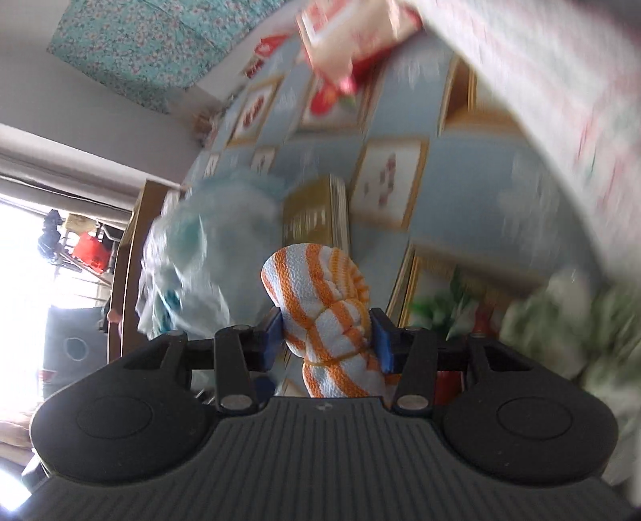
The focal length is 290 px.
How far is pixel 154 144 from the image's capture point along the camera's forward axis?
1.57 m

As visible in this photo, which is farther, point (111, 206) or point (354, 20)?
point (111, 206)

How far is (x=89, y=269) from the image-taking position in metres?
1.89

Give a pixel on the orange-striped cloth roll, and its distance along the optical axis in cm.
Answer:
(327, 316), 11.3 cm

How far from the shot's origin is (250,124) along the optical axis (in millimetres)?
468

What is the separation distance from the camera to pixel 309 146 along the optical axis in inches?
12.57

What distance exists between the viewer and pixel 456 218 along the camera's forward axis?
177 mm

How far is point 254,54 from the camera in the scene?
5.055ft

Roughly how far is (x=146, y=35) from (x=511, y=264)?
199.2 centimetres

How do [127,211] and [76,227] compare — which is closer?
[127,211]

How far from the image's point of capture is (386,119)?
0.24 meters

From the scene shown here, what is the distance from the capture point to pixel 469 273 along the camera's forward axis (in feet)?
0.53

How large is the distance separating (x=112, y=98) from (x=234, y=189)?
1.97 metres

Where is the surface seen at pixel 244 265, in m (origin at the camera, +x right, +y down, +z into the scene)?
(-0.065, 0.017, 0.240)

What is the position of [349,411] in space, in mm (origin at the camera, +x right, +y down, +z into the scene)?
(5, 34, 55)

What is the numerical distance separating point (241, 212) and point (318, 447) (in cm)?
22.3

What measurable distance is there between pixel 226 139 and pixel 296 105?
226 millimetres

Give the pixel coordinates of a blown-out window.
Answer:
[24, 280]

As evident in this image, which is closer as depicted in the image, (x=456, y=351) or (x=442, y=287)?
(x=456, y=351)
